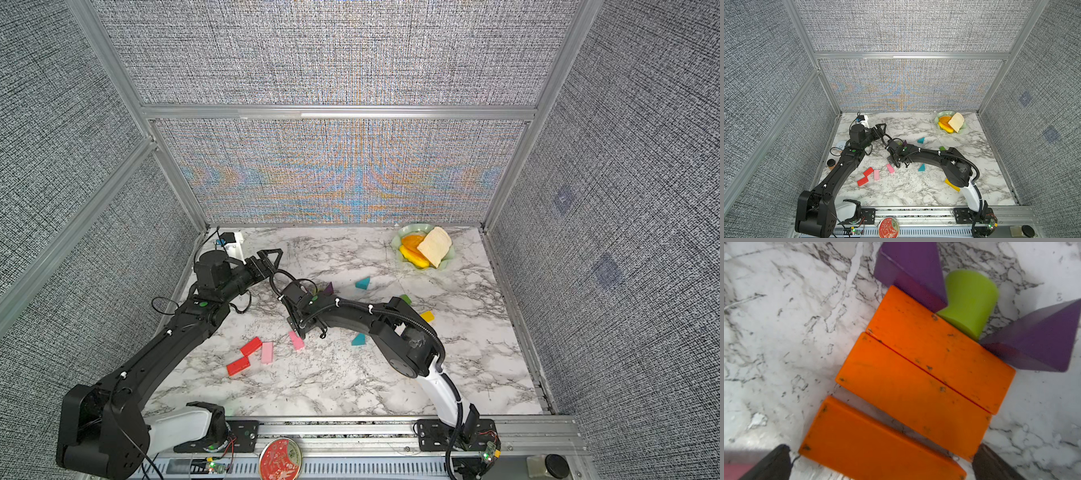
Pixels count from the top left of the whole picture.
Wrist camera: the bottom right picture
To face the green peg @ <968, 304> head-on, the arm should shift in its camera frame up.
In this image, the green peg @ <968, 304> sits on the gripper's right.
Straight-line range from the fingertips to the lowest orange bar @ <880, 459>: 0.6 centimetres.
